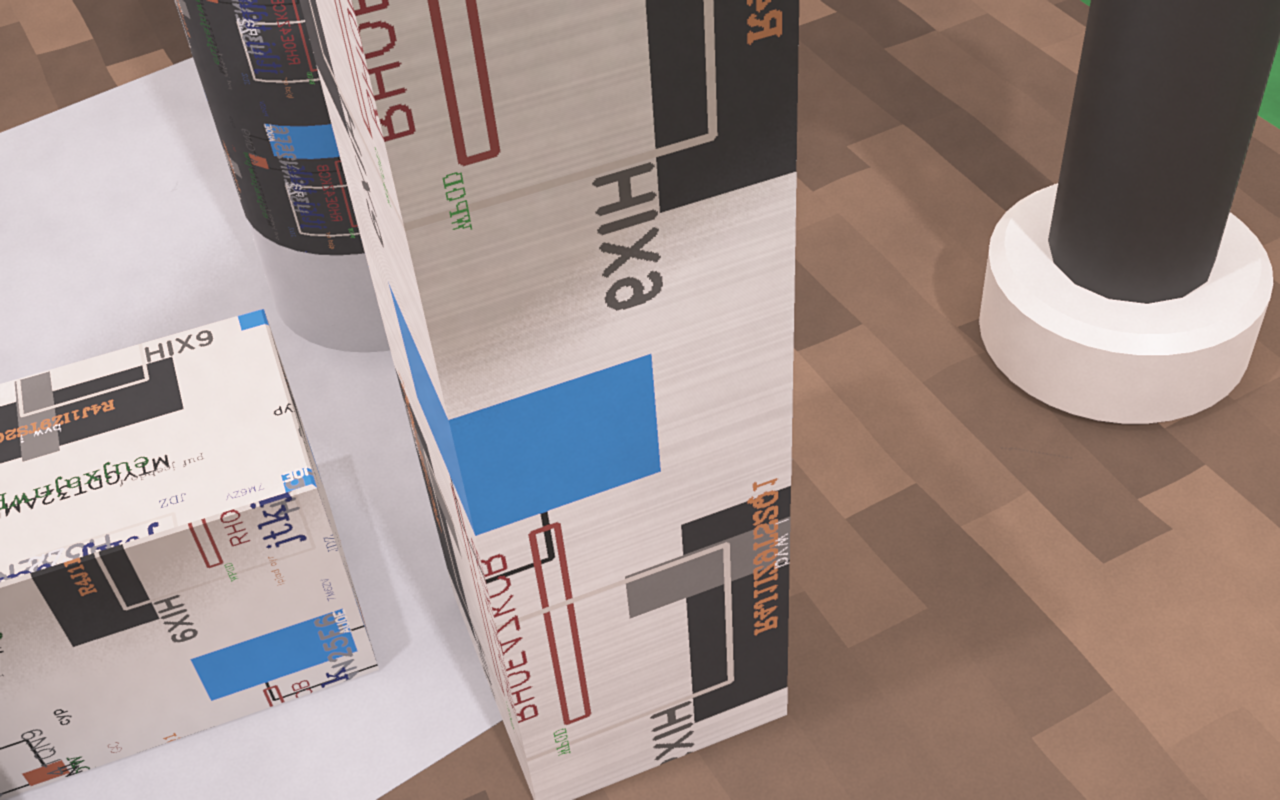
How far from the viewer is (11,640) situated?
1.042ft

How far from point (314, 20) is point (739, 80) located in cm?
7.6

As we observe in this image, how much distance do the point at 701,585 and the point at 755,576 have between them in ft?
0.04

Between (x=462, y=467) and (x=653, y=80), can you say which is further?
(x=462, y=467)

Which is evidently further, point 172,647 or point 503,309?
point 172,647

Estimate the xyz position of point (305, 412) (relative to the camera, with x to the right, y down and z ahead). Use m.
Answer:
(-0.102, 0.004, 0.440)

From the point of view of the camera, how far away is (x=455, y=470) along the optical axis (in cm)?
26.2

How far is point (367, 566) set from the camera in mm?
396

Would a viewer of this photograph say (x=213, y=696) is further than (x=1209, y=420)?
No

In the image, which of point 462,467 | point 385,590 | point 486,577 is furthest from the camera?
point 385,590

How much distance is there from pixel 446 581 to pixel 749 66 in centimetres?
21.1

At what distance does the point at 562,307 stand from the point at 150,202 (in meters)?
0.33

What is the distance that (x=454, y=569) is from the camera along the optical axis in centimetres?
35.1

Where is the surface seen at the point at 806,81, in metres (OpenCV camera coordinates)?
(0.063, -0.121, 0.546)

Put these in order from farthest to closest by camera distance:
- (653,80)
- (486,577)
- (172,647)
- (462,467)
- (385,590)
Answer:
(385,590), (172,647), (486,577), (462,467), (653,80)

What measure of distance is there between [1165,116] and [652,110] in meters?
0.19

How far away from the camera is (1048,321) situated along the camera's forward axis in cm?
40.0

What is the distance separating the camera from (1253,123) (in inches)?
14.48

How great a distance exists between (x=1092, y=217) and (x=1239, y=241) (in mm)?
57

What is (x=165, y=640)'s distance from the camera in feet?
1.10

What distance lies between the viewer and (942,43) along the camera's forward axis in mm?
558

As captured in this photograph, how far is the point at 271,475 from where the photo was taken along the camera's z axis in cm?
32.3

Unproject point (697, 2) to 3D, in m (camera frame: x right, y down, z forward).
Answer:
(0.008, -0.057, 0.208)
